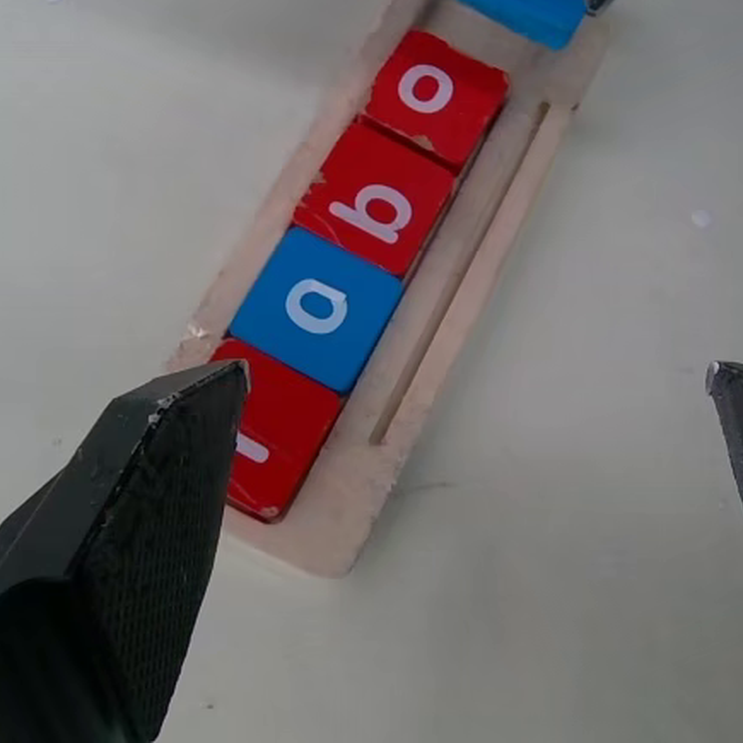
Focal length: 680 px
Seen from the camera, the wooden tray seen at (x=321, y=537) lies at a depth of 14.9 cm.
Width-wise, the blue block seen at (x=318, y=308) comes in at 3.1 cm.
